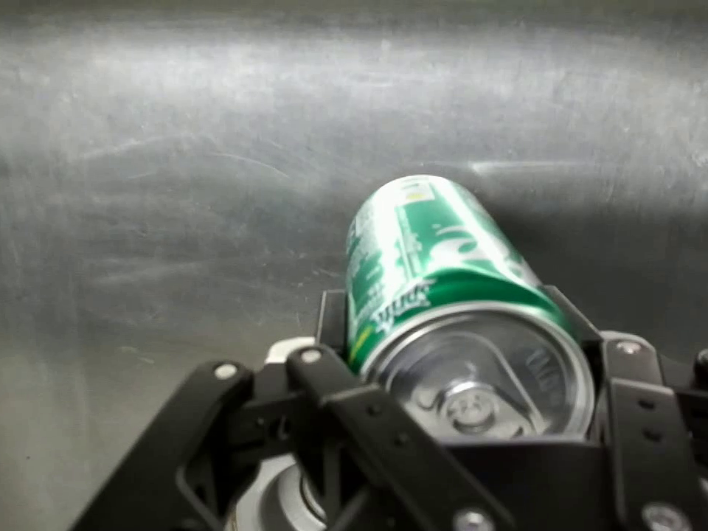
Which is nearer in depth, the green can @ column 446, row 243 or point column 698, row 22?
the green can @ column 446, row 243
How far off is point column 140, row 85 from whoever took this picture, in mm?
roughly 213 millimeters
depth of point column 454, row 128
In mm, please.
roughly 204 millimeters
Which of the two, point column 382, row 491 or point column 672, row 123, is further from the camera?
point column 672, row 123
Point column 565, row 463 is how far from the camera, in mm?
roughly 93 millimeters
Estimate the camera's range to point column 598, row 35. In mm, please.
roughly 189 millimeters
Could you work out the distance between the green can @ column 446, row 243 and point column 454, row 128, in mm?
roughly 76 millimeters
